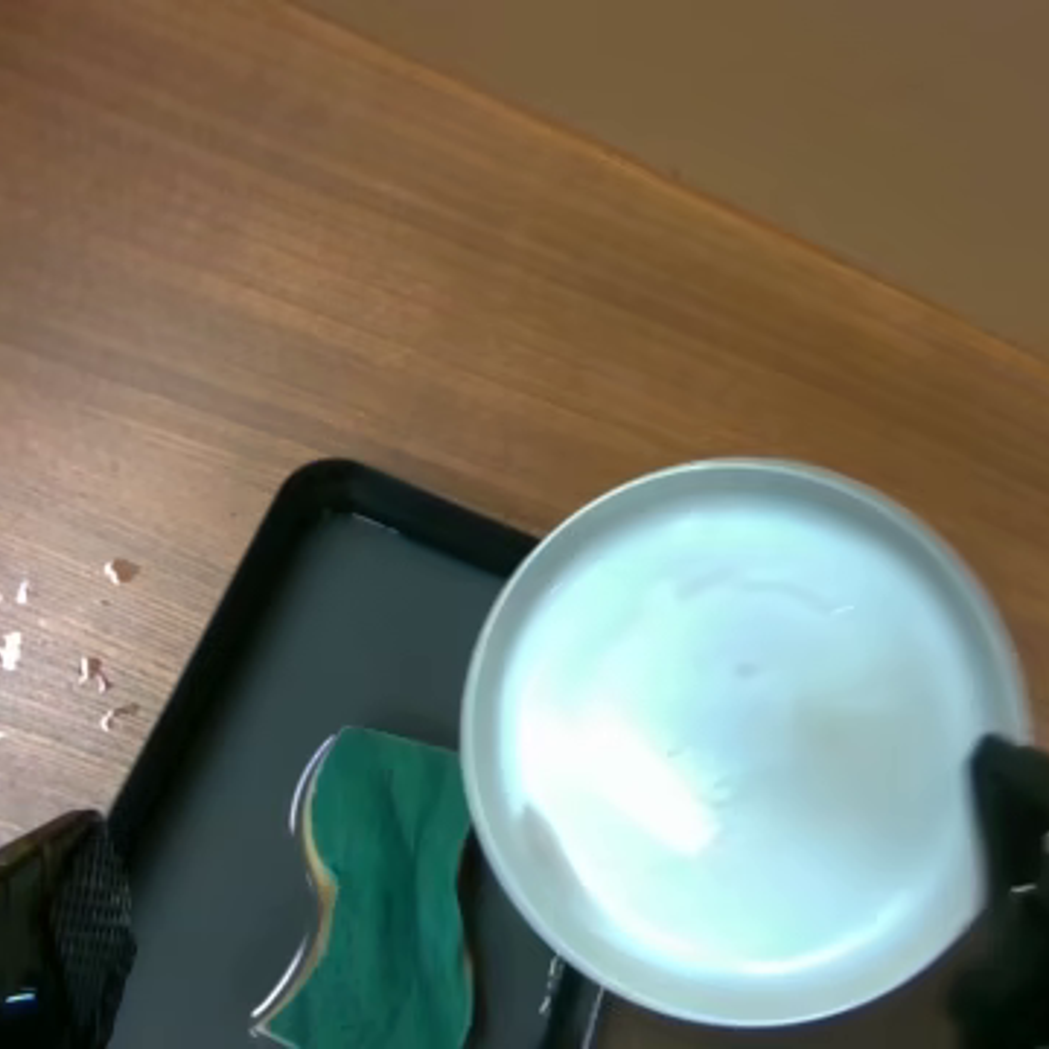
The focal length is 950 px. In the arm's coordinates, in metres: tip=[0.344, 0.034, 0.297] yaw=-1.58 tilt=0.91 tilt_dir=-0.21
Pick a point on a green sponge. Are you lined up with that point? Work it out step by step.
Green sponge: pixel (380, 992)
Where the gripper would land if lowered straight down: (401, 925)
Gap right in the image ≈ -0.006 m
Gap up in the image ≈ -0.022 m
Image right, in the arm's axes = (cos(yaw), sin(yaw)) = (cos(-1.58), sin(-1.58)) = (-0.009, -1.000)
Image up, in the arm's axes = (-sin(yaw), cos(yaw)) = (1.000, -0.009)
Move = gap right × image right + gap up × image up = -0.006 × (-0.009, -1.000) + (-0.022) × (1.000, -0.009) = (-0.022, 0.006) m
Goal = tip + move = (0.344, 0.034) + (-0.022, 0.006) = (0.322, 0.040) m
Length of the move = √((-0.022)² + 0.006²) = 0.023 m
Lined up (within 0.02 m)? 0.023 ≥ 0.02, so no
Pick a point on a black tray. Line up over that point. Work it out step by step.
Black tray: pixel (336, 651)
Where the gripper would land if lowered straight down: (401, 925)
Gap right in the image ≈ -0.036 m
Gap up in the image ≈ 0.108 m
Image right, in the arm's axes = (cos(yaw), sin(yaw)) = (cos(-1.58), sin(-1.58)) = (-0.009, -1.000)
Image up, in the arm's axes = (-sin(yaw), cos(yaw)) = (1.000, -0.009)
Move = gap right × image right + gap up × image up = -0.036 × (-0.009, -1.000) + 0.108 × (1.000, -0.009) = (0.108, 0.035) m
Goal = tip + move = (0.344, 0.034) + (0.108, 0.035) = (0.452, 0.069) m
Length of the move = √(0.108² + 0.035²) = 0.114 m
Lined up to begin with (within 0.02 m)? 0.114 ≥ 0.02, so no
